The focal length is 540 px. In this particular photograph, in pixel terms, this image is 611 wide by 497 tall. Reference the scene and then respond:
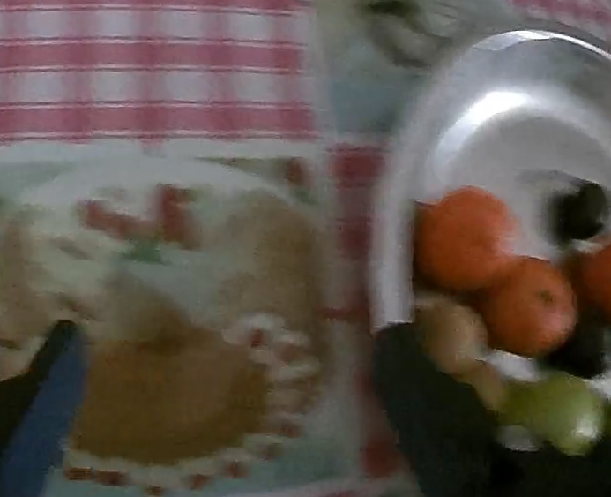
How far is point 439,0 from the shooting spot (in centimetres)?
22.9

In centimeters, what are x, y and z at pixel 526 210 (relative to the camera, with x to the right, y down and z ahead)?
(9.7, -1.4, 22.2)

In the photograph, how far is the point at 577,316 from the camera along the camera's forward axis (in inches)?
8.46

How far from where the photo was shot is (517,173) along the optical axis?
223 mm

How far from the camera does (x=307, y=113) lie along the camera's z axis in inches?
7.63

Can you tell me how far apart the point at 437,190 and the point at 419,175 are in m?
0.016

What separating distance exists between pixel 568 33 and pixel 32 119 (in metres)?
0.224

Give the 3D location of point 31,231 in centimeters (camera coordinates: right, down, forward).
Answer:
(-8.5, -0.4, 15.3)

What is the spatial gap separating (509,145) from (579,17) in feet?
0.406

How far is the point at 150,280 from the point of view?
6.46 inches

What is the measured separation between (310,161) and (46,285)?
0.099 m

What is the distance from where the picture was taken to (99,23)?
0.172m

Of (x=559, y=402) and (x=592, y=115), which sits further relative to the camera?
(x=592, y=115)

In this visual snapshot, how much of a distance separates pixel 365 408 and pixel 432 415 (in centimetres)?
8.9

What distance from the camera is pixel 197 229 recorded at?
0.565ft

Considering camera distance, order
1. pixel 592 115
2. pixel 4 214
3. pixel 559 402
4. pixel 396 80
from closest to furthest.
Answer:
pixel 4 214 → pixel 559 402 → pixel 396 80 → pixel 592 115

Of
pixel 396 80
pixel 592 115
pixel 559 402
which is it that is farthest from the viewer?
pixel 592 115

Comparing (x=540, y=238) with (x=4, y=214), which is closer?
(x=4, y=214)

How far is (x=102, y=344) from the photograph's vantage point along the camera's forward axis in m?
0.155

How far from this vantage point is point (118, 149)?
16.7 cm

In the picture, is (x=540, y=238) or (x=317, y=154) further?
(x=540, y=238)

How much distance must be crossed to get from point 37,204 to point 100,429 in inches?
2.88

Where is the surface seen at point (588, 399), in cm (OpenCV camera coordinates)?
(10.6, 5.8, 17.8)
